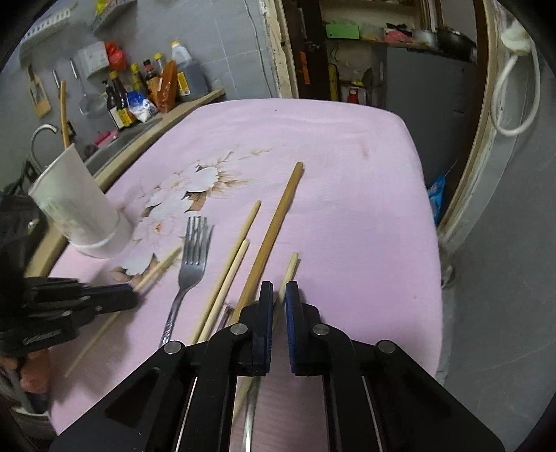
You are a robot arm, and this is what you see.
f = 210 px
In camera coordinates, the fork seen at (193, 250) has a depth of 180 mm.
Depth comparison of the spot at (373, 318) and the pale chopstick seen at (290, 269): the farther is the pale chopstick seen at (290, 269).
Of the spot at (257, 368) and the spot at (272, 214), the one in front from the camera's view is the spot at (257, 368).
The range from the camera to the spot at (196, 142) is 327 mm.
